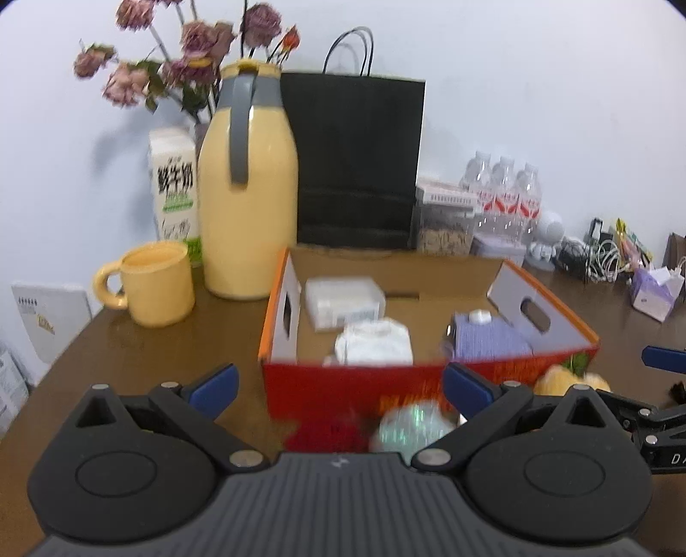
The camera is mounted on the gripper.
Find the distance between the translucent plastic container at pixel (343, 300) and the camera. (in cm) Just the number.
35.9
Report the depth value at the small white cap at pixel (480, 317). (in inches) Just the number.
14.3
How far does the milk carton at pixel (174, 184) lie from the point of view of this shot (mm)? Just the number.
427
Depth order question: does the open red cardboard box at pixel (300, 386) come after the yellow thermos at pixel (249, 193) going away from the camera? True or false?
false
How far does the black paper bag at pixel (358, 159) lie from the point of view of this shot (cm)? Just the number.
48.6
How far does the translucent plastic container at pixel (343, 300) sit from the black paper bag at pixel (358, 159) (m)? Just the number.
0.255
